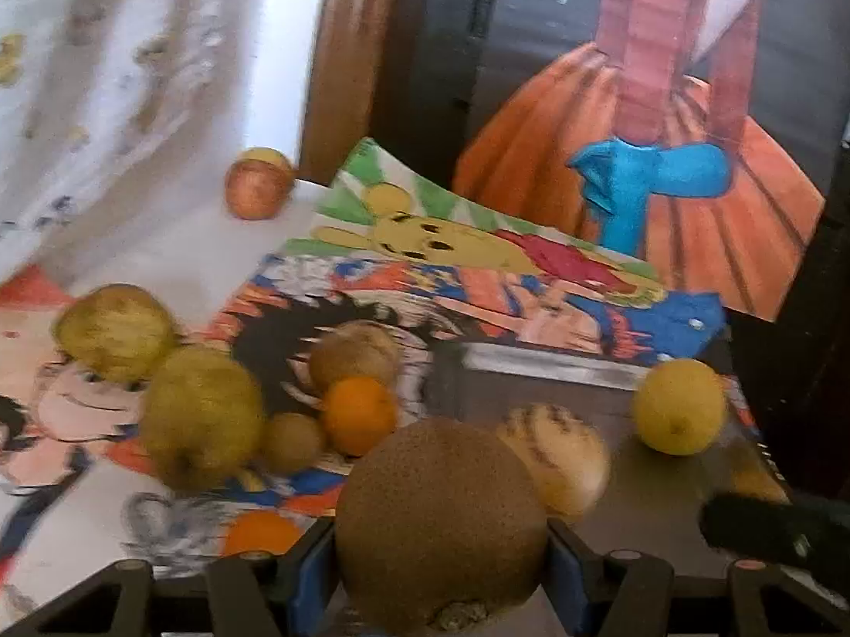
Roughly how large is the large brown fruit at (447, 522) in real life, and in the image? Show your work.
Real size ≈ 5.0 cm
Edge pixels: (340, 570), (533, 484)
Size in pixels = √((533 - 340)² + (570 - 484)²) = 211 px
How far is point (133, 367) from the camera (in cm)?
25.7
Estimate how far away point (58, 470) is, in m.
0.213
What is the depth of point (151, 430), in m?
0.200
